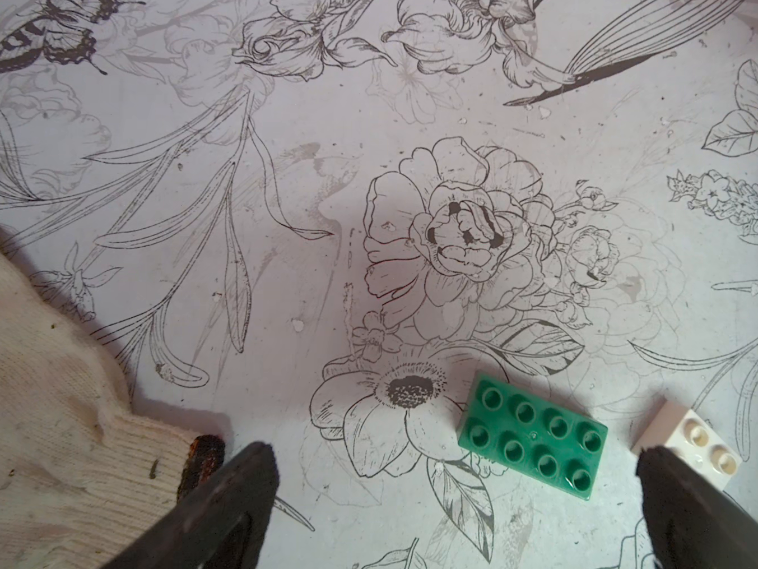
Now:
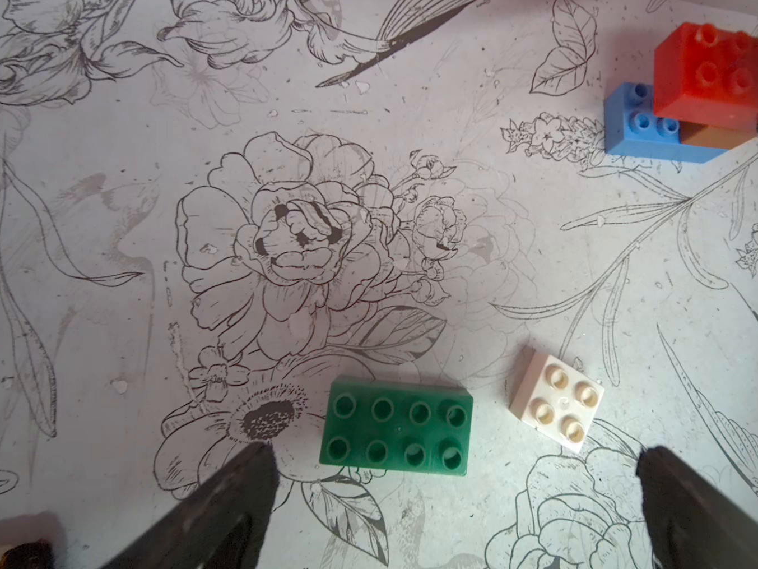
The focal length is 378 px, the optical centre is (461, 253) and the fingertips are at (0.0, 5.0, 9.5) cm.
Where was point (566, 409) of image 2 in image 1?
[699, 468]
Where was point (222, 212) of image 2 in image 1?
[405, 197]
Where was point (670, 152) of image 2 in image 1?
out of view
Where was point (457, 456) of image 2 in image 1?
[586, 480]
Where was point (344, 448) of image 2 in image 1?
[485, 437]
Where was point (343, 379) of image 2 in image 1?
[482, 374]
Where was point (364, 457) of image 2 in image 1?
[501, 453]
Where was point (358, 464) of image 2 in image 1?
[490, 457]
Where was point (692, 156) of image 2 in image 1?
out of view
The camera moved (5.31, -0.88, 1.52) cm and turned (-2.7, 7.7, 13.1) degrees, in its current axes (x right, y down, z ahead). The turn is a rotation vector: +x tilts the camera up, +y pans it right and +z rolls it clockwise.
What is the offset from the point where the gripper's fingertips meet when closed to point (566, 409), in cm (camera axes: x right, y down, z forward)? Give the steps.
In image 1: (699, 468)
Lens distortion: small
Corrected for the turn = (699, 468) rotated by (2.7, -7.7, -13.1) degrees = (665, 382)
Disparity in x = 665 - 566 = 99 px
Pixels from centre = 665 - 461 = 204 px
Depth = (focal length * move right - pixels from centre * move ahead) / disparity = (378 * 5.31 - 204 * 1.52) / 99 = (2007.18 - 310.08) / 99 = 1697.1 / 99 = 17.1 cm
Right of the camera: about 4.8 cm
Down from the camera: about 6.6 cm
From the fingertips = (right, down, depth) - fingertips = (4.8, 6.6, 17.1) - (0.0, 5.0, 9.5) = (4.8, 1.6, 7.6) cm
Between the fingers? no
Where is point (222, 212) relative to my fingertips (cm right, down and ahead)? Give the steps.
In image 1: (405, 197)
Lens distortion: small
Corrected for the turn = (405, 197) rotated by (2.7, -7.7, -13.1) degrees = (338, 197)
Disparity in x = 338 - 222 = 116 px
Pixels from centre = 338 - 461 = -123 px
Depth = (focal length * move right - pixels from centre * move ahead) / disparity = (378 * 5.31 - (-123) * 1.52) / 116 = (2007.18 - (-186.96)) / 116 = 2194.14 / 116 = 18.9 cm
Right of the camera = (x - centre x) * depth / focal length = (222 - 461) * 18.9 / 378 = -11.9 cm
Down from the camera = (y - centre y) * depth / focal length = (212 - 253) * 18.9 / 378 = -2.0 cm
From the fingertips = (right, down, depth) - fingertips = (-11.9, -2.0, 18.9) - (0.0, 5.0, 9.5) = (-11.9, -7.0, 9.4) cm
Between the fingers? no
